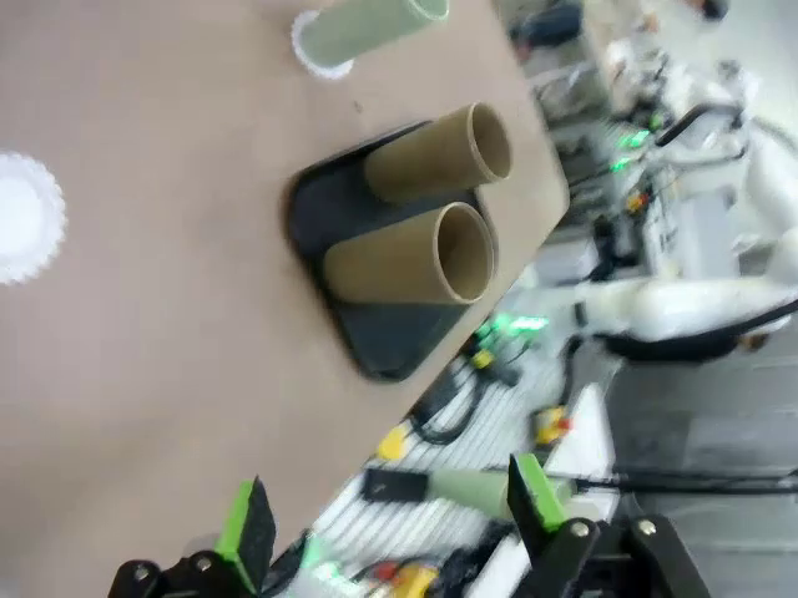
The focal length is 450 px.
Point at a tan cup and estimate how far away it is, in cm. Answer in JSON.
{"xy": [430, 258], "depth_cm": 34.4}
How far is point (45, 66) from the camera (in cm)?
24.5
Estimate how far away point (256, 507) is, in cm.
11.3
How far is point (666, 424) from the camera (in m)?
2.882
